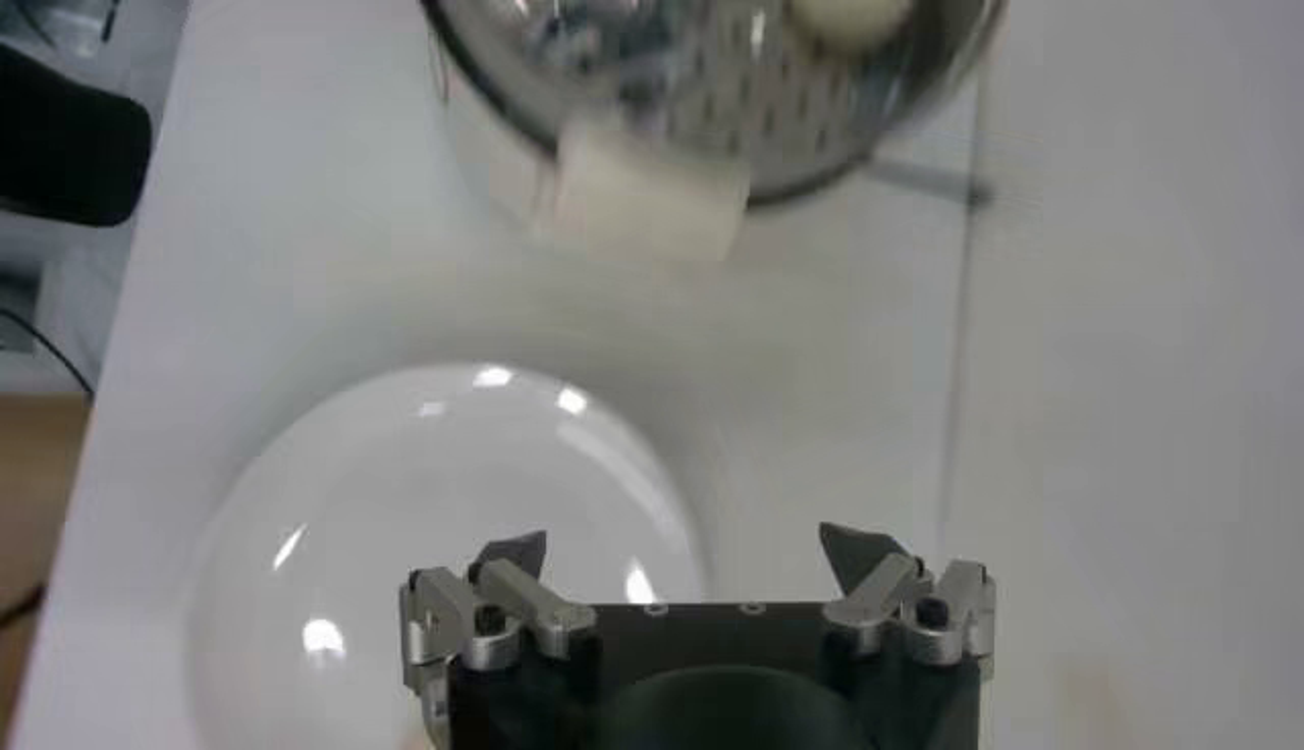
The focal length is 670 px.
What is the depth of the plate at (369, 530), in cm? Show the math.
Real size: about 29.3 cm
Edge pixels: (195, 662), (638, 436)
Apparent size = sqrt((638 - 195)^2 + (662 - 436)^2) = 497 px
Depth = focal length * real size / apparent size = 670 * 29.3 / 497 = 39.5 cm
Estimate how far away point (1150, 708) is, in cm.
35.1
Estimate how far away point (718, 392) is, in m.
0.492
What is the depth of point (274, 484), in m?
0.400
